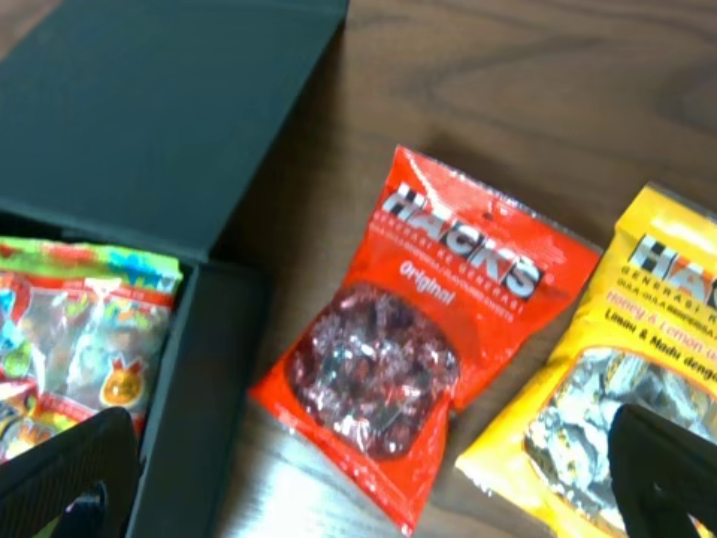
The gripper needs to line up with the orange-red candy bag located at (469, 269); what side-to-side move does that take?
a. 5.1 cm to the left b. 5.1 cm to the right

b. 5.1 cm to the right

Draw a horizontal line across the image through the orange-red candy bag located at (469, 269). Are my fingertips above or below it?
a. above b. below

b. below

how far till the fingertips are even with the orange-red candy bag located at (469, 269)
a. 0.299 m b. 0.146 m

b. 0.146 m

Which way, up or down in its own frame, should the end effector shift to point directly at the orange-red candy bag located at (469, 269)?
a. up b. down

b. down

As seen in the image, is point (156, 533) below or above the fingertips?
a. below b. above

a. below

